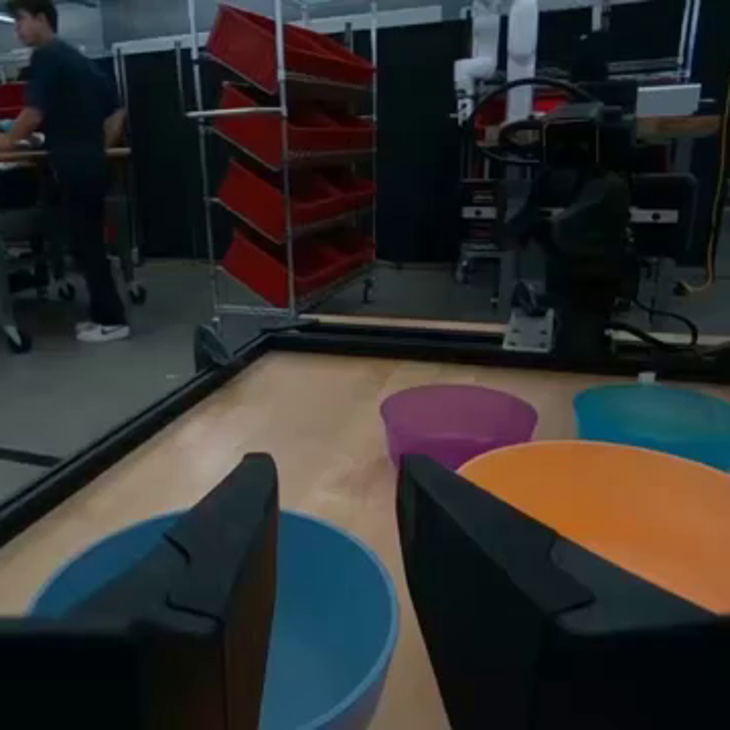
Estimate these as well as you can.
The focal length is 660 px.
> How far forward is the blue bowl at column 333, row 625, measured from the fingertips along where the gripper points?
153 millimetres
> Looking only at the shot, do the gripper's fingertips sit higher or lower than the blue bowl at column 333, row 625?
higher
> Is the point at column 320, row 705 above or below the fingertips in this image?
below
